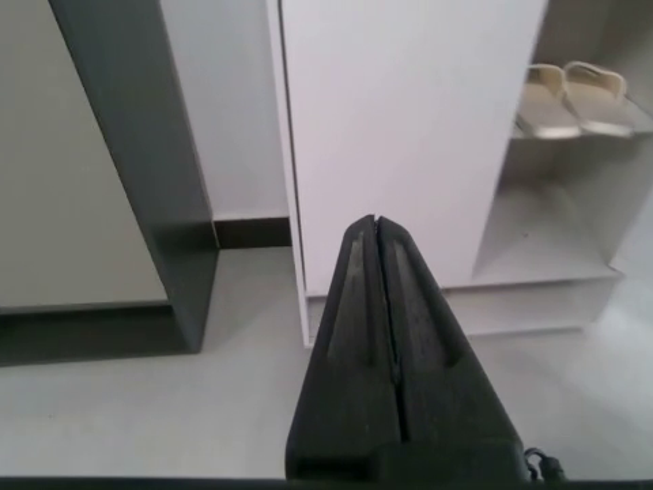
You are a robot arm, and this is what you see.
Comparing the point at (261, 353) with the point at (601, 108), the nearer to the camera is the point at (601, 108).
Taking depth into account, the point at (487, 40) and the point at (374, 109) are 12.0cm apart.
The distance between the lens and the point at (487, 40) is 40.6cm.
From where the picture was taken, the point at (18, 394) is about 66.8cm away.
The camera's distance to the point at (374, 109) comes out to 44.6cm.
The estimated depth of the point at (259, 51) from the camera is 65.6cm.
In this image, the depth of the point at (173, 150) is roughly 64.1cm.
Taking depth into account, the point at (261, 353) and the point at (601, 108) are 58.6cm apart.
